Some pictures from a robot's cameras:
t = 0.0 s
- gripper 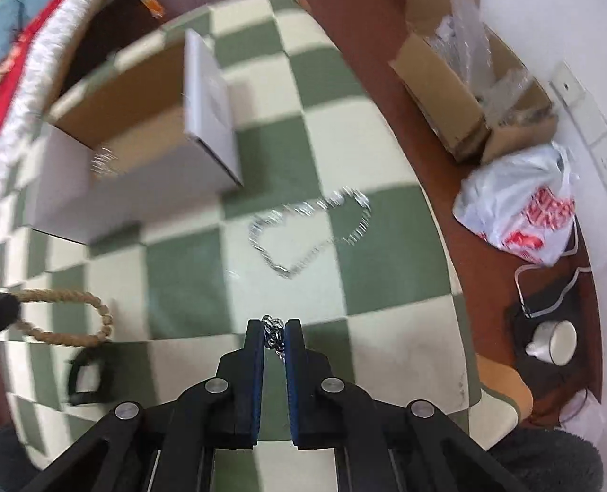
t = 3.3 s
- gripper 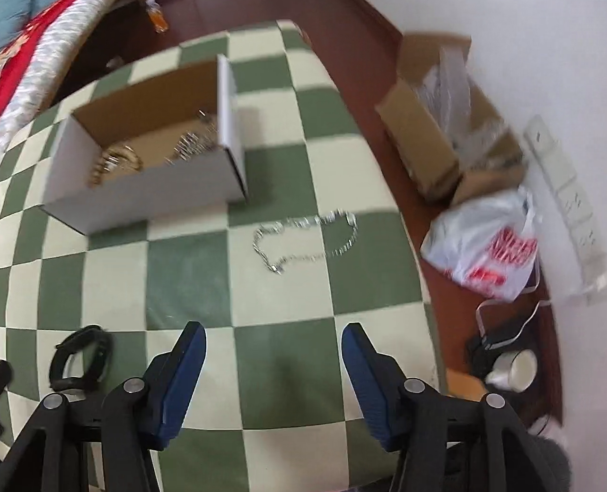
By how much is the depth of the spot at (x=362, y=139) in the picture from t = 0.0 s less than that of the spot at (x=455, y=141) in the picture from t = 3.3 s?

50.4 cm.

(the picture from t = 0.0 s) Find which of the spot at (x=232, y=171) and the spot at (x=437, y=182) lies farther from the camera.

The spot at (x=437, y=182).

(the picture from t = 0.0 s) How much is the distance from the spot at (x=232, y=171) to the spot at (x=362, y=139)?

9.9 cm.

